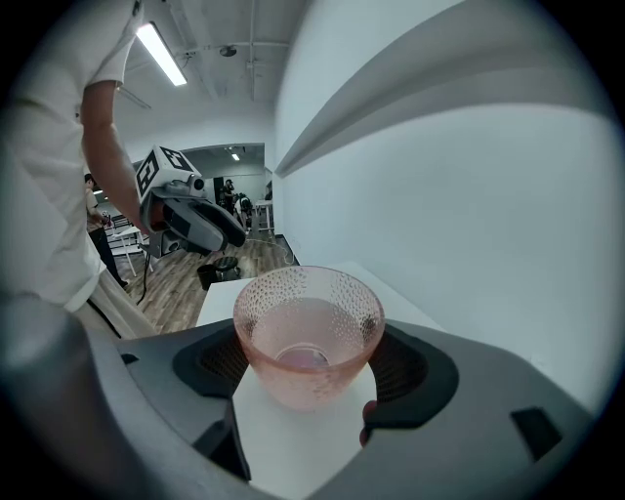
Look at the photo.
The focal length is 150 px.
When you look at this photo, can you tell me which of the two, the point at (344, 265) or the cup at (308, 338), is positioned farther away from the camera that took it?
The point at (344, 265), it's more distant.
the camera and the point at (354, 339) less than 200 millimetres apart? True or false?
True
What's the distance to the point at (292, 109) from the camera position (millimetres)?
About 1040 millimetres from the camera.
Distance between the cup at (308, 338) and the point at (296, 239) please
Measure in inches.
Just about 78.7 inches.
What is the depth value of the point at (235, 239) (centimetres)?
The point at (235, 239) sits about 19.9 centimetres away.
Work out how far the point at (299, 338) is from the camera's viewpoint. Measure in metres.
0.099 metres or so.
